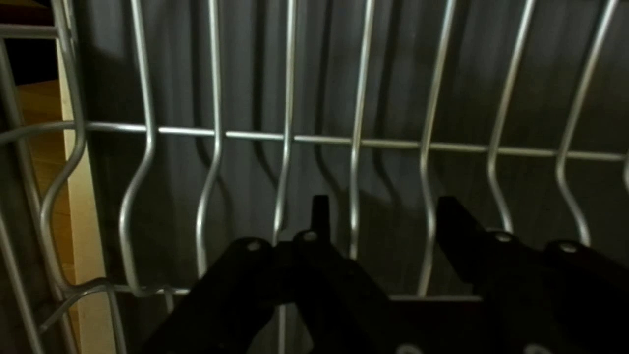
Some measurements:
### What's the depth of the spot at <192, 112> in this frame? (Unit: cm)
About 17.3 centimetres.

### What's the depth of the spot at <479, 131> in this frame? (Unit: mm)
About 175 millimetres.

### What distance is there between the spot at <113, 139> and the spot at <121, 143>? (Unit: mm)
About 4 millimetres.

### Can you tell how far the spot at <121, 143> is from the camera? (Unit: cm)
About 17.8 centimetres.

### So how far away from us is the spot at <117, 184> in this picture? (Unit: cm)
About 18.7 centimetres.

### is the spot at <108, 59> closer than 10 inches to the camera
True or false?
True.

